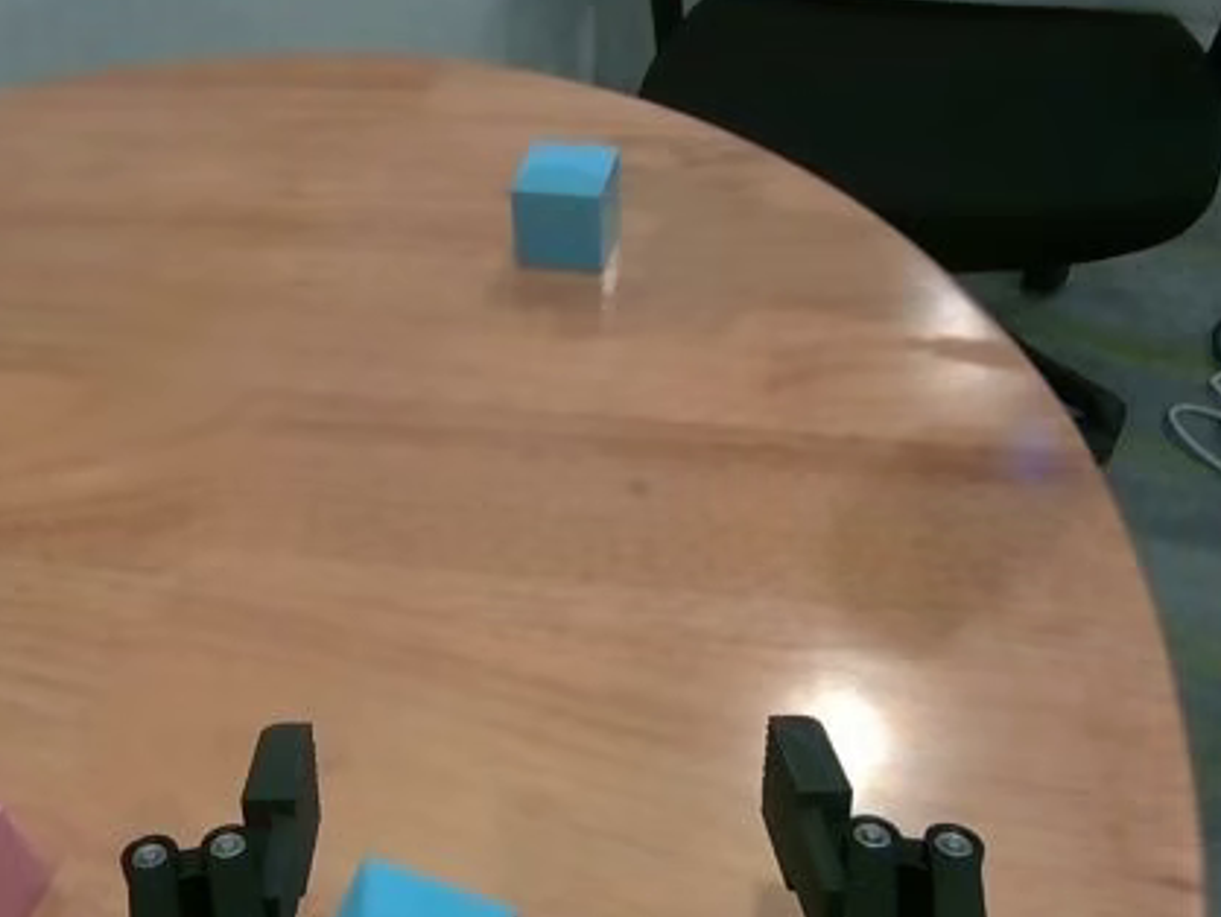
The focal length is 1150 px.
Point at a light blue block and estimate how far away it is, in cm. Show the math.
Position in the image: (571, 179)
Edges: (565, 147), (565, 267)
Size in the image = 267 - 147 = 120 px
Physical size ≈ 3.9 cm
Distance from the camera = focal length × physical size / size in the image = 1150 × 3.9 / 120 = 37.4 cm
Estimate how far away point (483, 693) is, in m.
0.26
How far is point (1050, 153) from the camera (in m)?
1.02
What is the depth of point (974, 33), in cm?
119.6
